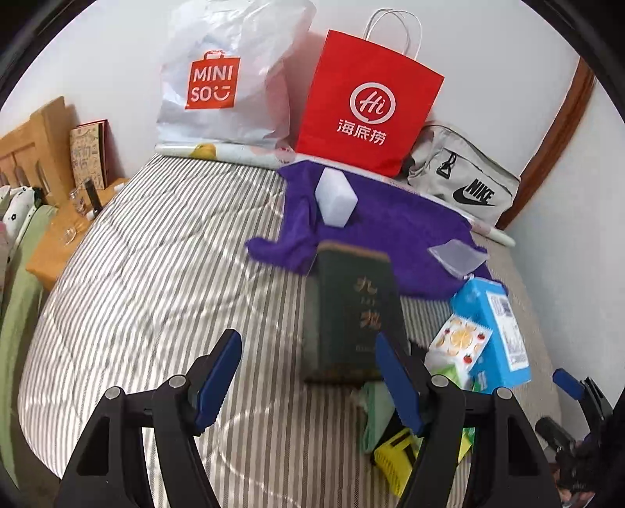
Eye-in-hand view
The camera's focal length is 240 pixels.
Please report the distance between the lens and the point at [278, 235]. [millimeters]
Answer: 302 millimeters.
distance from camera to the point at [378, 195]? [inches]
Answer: 15.8 inches.
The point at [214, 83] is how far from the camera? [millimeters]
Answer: 265 millimeters.
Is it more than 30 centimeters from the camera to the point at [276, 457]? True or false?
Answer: False.
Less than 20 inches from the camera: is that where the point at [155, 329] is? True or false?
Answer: True.
